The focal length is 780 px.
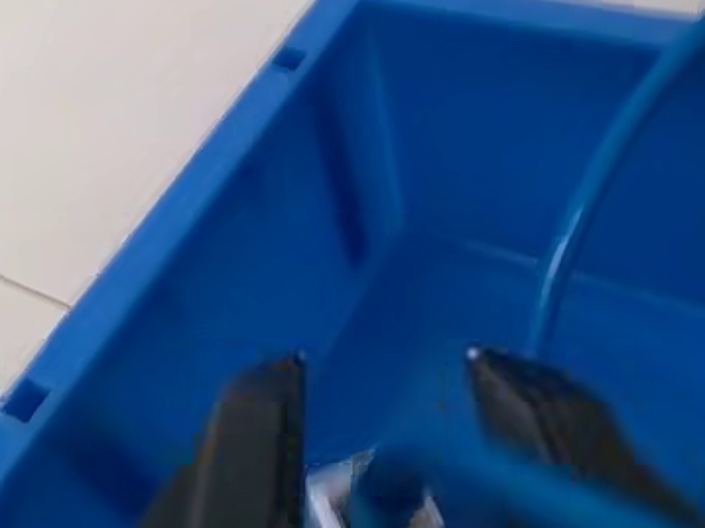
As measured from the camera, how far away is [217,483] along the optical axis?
0.066 metres

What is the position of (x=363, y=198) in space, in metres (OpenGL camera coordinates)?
(0.003, 0.017, -0.206)

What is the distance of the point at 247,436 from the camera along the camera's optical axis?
7.2cm

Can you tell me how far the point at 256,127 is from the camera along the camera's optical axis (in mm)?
161

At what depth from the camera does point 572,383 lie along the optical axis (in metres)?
0.083

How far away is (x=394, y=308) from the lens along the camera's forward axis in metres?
0.212

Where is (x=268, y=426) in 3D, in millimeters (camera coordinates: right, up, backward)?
(-8, -16, -74)

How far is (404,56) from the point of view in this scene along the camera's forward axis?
182 millimetres

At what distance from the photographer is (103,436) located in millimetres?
138

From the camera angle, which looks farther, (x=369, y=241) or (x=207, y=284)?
(x=369, y=241)

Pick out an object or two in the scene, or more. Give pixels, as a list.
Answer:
- coupler [369,521]
- thin blue cable [583,203]

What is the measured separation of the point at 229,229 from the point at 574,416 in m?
0.098

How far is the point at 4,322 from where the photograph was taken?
245 mm

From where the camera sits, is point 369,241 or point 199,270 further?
point 369,241

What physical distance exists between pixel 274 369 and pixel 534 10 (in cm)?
10.6

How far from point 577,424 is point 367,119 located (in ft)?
0.435

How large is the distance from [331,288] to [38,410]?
0.302ft
